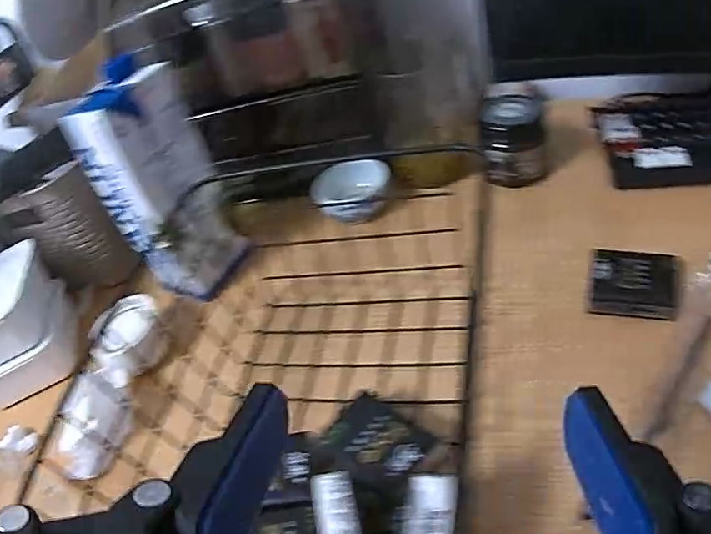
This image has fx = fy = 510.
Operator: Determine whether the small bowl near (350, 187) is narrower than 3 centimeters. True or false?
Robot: False.
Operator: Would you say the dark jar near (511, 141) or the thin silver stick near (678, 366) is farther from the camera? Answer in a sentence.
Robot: From the camera's viewpoint, the farther of the dark jar near (511, 141) and the thin silver stick near (678, 366) is the dark jar.
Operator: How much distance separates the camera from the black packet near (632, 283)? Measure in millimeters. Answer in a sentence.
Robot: The black packet near (632, 283) has a depth from the camera of 323 millimeters.
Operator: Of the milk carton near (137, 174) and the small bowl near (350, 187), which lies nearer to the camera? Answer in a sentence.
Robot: Of the small bowl near (350, 187) and the milk carton near (137, 174), the one nearer the lens is the milk carton.
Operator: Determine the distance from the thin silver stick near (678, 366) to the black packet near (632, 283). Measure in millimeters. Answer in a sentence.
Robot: As the crow flies, the thin silver stick near (678, 366) to the black packet near (632, 283) is 65 millimeters.
